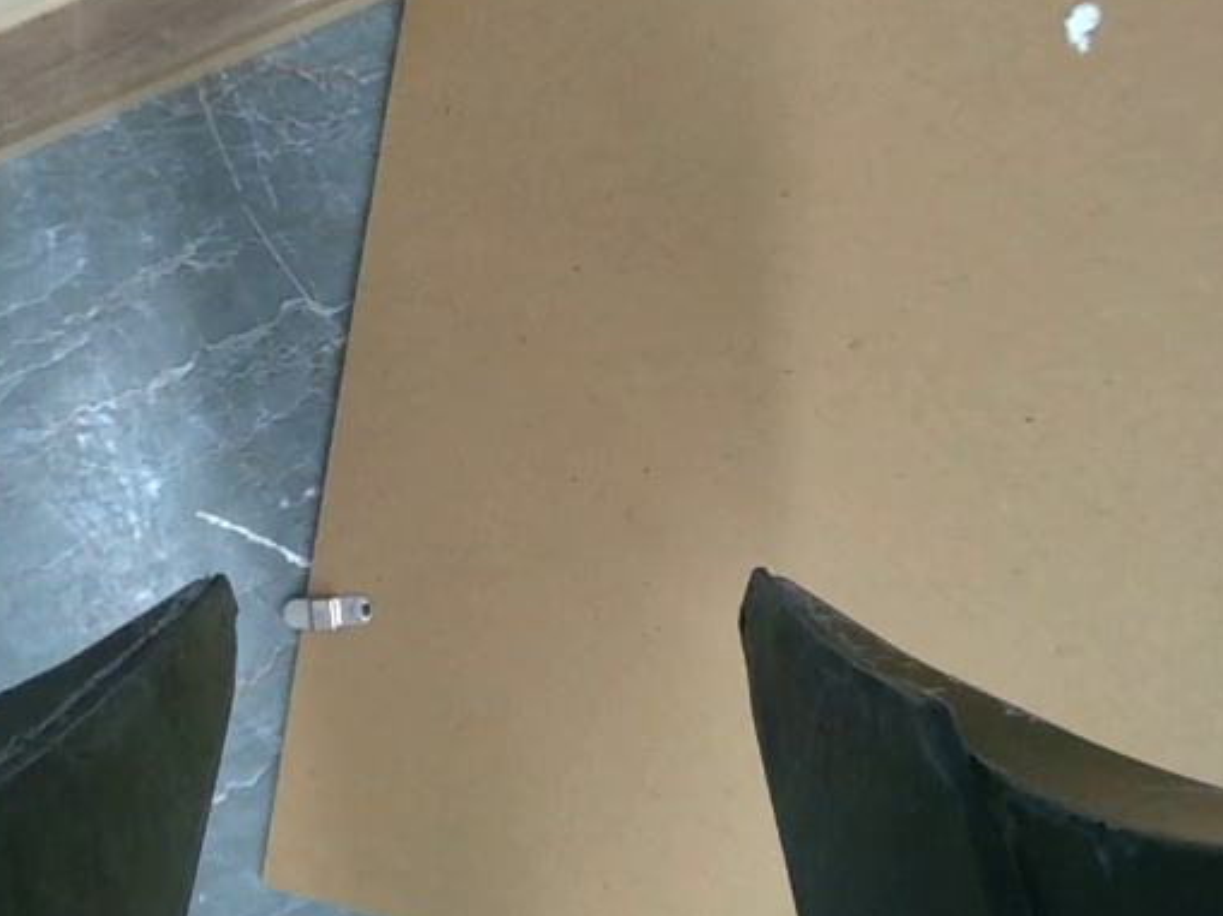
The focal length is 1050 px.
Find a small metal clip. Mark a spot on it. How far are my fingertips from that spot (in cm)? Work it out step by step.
Where the fingertips would meet: pixel (490, 599), depth ≈ 14.9 cm
Small metal clip: pixel (342, 611), depth ≈ 26.4 cm
Forward = object depth - fingertip depth = 26.4 - 14.9 = 11.5 cm
Right of the fingertips ≈ -3.9 cm
Down from the fingertips ≈ 1.7 cm
Straight-line distance = √(forward² + right² + down²) = √(11.5² + (-3.9)² + 1.7²) = 12.3 cm
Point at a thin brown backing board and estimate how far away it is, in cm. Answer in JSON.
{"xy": [979, 323], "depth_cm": 23.0}
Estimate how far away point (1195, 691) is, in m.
0.235
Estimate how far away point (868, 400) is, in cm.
23.6
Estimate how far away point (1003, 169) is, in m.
0.223
